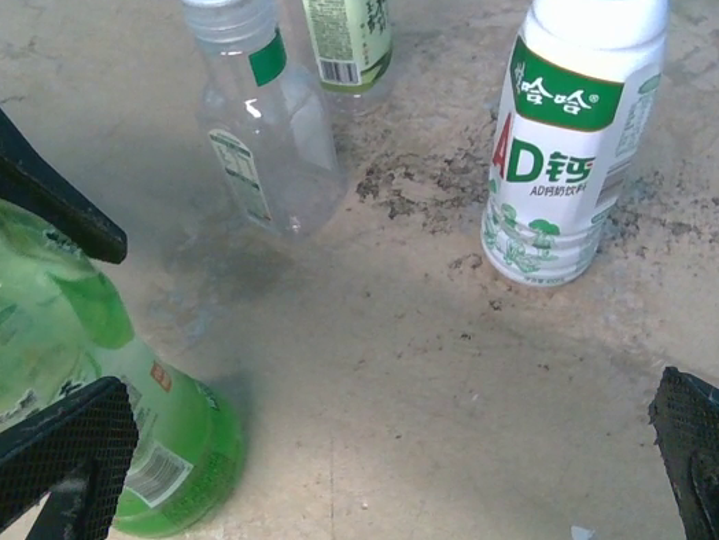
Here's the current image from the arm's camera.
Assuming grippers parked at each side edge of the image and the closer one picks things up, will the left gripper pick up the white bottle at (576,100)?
no

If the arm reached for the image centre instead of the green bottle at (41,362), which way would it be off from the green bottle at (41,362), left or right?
right

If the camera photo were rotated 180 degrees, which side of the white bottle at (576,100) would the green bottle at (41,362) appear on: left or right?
right

